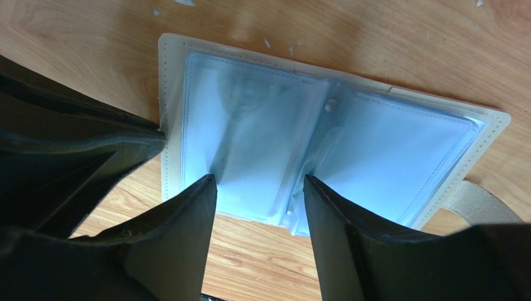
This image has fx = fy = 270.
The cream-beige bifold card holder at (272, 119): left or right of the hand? I'm going with right.
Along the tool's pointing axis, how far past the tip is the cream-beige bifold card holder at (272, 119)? Around 0.5 inches to go.
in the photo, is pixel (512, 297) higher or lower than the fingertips Pixel (512, 297) is lower in the photo.
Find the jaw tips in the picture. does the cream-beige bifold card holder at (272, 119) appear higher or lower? In the picture, the cream-beige bifold card holder at (272, 119) appears higher than the jaw tips.
